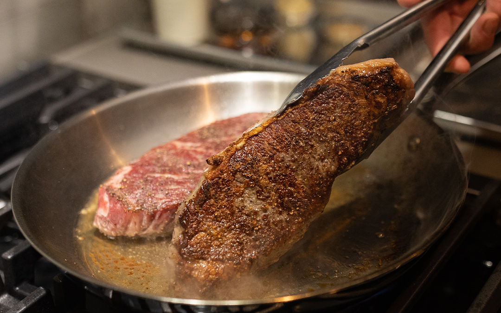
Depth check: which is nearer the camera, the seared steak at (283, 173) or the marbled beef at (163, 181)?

seared steak

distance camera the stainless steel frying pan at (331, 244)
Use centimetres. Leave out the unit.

41.4

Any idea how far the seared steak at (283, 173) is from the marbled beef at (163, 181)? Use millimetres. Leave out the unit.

103

